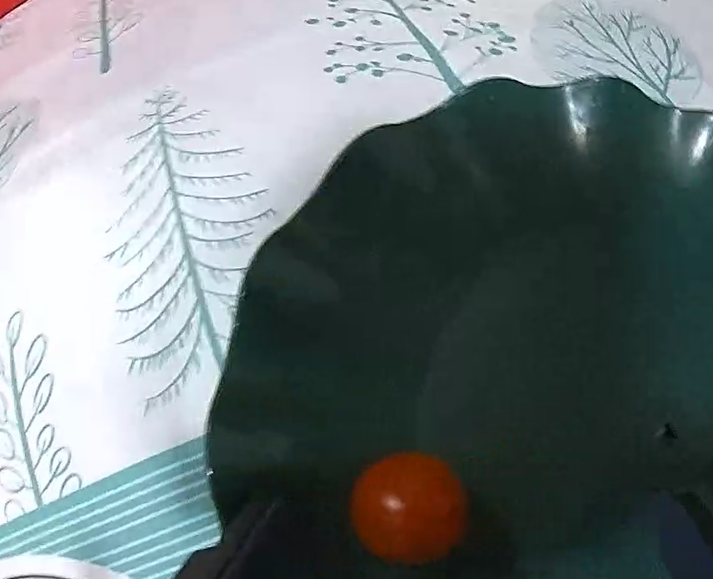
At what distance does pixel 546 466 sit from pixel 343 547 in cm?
5.9

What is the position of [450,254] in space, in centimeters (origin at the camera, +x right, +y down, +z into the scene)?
(2.7, -1.0, 14.9)

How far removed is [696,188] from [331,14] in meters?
0.172

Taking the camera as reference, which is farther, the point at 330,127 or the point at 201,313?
the point at 330,127

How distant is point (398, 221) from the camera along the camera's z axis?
147mm

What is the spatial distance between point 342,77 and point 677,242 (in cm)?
14.0

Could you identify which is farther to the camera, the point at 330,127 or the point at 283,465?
the point at 330,127

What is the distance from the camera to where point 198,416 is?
0.143 metres

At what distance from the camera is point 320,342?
13.2 cm

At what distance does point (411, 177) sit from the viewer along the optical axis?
14.9 centimetres

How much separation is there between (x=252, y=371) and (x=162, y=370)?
44mm

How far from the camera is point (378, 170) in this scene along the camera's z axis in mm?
145

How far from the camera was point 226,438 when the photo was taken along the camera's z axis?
114 mm

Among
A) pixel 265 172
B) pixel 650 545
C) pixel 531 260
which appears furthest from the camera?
pixel 265 172

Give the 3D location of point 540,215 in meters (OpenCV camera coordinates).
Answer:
(0.057, -0.025, 0.155)

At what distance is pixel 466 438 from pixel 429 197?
0.071m

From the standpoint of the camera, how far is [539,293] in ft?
0.479

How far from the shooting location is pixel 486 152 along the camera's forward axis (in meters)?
0.153

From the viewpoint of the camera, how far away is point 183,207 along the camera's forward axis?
173 millimetres

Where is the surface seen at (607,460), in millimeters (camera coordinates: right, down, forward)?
(69, 47, 124)

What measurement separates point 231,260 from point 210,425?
0.207 ft

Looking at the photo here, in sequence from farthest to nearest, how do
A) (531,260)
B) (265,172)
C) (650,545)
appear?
(265,172)
(531,260)
(650,545)
